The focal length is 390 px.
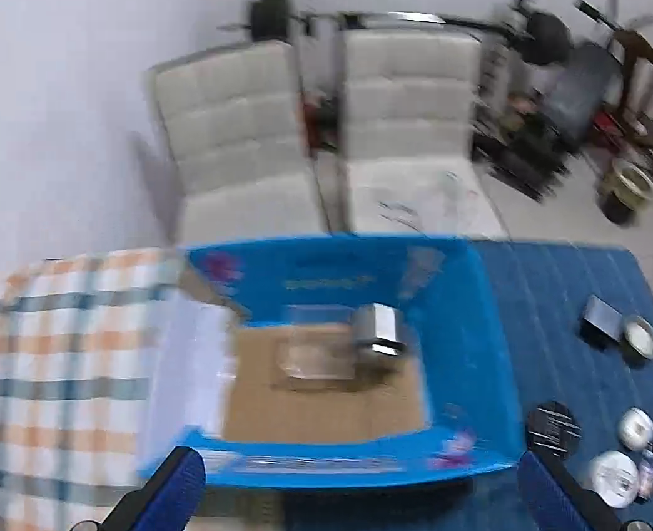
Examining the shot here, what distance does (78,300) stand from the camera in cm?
52.0

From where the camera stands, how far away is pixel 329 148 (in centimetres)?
190.9

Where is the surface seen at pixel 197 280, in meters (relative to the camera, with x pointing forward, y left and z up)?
(0.435, 0.152, -0.014)

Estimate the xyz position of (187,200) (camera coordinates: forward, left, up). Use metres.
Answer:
(1.124, 0.428, 0.213)

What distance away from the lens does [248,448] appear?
0.372m

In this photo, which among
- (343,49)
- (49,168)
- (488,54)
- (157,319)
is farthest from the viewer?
(488,54)

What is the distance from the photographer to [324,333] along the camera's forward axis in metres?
0.466

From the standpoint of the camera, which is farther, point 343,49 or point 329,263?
point 343,49

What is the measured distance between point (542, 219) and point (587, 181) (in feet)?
1.897

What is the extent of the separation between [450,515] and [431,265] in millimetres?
280

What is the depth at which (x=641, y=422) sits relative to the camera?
343 mm

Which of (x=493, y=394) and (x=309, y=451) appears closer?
(x=493, y=394)

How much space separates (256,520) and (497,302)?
16.16 inches

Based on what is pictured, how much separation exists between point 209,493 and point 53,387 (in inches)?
11.74

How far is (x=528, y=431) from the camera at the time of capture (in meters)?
0.352

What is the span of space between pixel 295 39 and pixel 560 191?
153.6cm

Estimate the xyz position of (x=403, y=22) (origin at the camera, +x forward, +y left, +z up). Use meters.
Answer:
(1.623, -0.346, 1.244)

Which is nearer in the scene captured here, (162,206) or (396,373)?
(396,373)

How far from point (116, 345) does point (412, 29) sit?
1.019m

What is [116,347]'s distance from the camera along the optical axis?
47.6 centimetres

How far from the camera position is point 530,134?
1550 mm

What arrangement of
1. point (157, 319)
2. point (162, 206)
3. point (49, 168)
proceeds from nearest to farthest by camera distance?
point (157, 319)
point (49, 168)
point (162, 206)

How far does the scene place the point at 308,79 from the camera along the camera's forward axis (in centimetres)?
186.3
